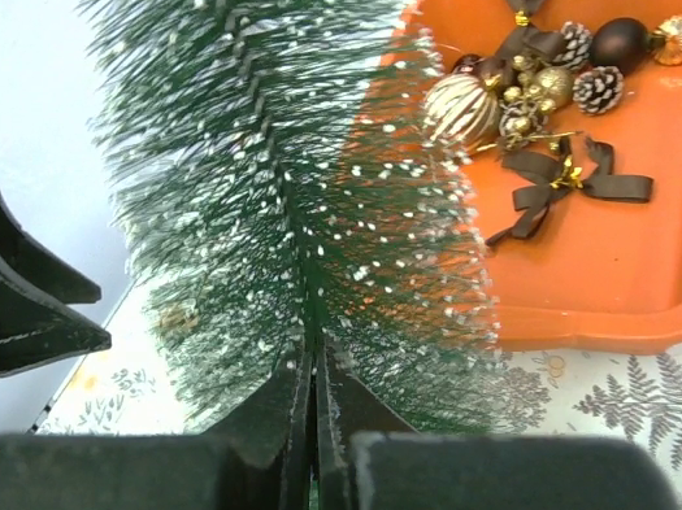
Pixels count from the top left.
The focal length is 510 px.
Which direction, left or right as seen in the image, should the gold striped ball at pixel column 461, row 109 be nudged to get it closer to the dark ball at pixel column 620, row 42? right
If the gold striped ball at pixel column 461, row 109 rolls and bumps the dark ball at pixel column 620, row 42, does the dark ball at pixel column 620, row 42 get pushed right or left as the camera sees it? right
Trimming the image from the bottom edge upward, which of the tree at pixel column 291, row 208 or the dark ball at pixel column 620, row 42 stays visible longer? the dark ball
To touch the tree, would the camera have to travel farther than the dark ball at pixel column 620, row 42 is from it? no
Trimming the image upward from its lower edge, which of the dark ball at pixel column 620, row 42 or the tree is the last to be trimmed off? the dark ball
